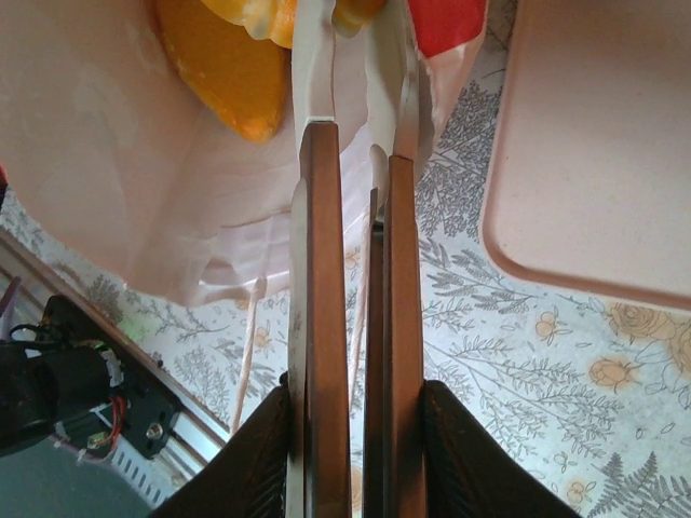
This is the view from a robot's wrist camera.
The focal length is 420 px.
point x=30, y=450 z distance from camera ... 48.5 centimetres
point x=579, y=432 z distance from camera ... 26.5 centimetres
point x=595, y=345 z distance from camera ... 25.9 centimetres
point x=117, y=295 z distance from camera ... 42.3 centimetres
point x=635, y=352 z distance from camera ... 25.1 centimetres
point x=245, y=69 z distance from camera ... 24.8 centimetres
